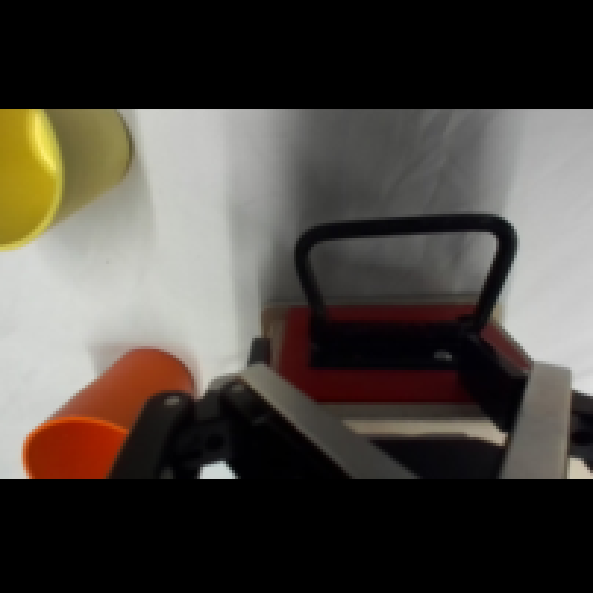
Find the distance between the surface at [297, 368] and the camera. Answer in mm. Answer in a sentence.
Its depth is about 167 mm.

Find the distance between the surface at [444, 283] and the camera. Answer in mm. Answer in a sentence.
Its depth is about 233 mm.

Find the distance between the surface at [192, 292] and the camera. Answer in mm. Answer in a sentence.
Its depth is about 241 mm.

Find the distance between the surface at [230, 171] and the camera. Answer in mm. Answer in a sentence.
Its depth is about 210 mm.

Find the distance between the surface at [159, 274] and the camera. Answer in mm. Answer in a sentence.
Its depth is about 236 mm.

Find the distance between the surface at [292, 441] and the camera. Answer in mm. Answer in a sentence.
Its depth is about 86 mm.

